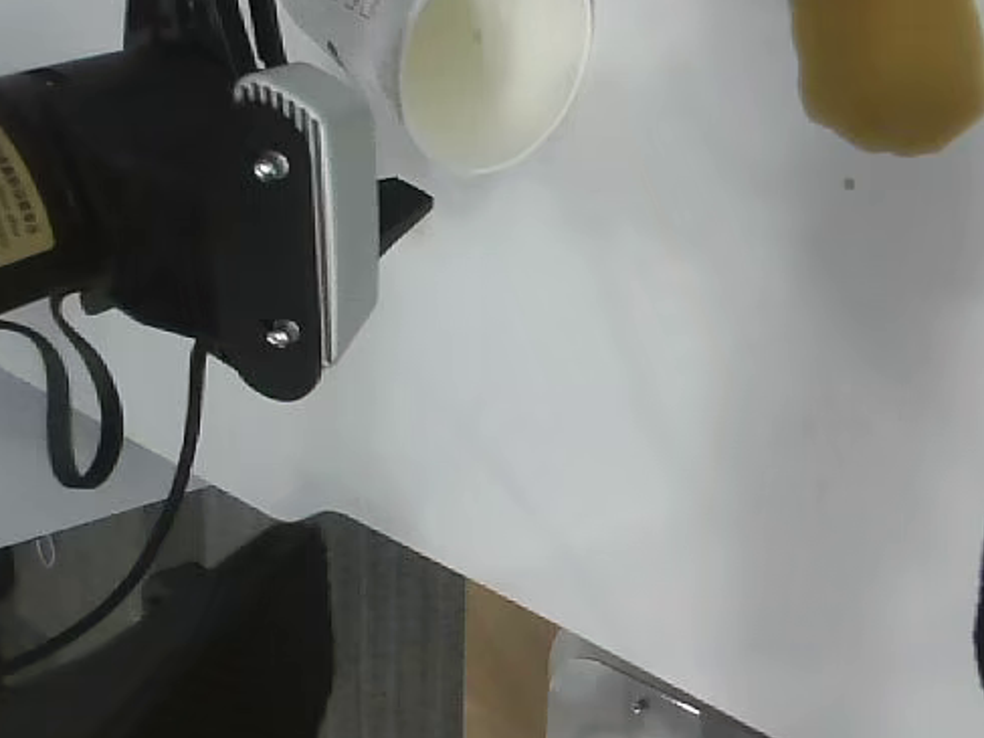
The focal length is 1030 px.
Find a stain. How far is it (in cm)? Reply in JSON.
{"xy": [892, 47], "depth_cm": 32.5}
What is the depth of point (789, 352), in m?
0.359
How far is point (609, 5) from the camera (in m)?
0.387
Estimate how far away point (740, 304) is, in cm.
36.9
